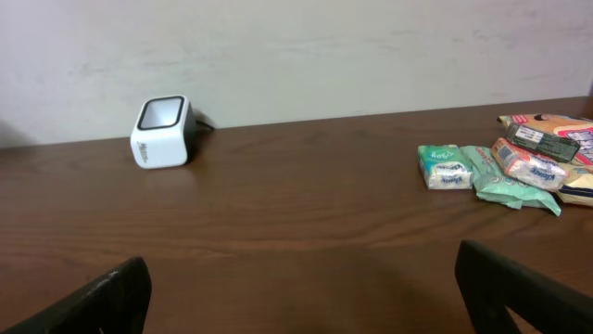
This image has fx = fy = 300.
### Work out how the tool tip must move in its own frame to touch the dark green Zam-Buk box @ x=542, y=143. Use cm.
right: 28.6 cm / down: 4.8 cm / forward: 25.4 cm

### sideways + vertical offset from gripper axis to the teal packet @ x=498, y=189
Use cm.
right: 23.4 cm / down: 9.6 cm

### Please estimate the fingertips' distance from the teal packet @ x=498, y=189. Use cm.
34.2 cm

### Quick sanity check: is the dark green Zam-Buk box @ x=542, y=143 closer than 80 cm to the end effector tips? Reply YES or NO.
YES

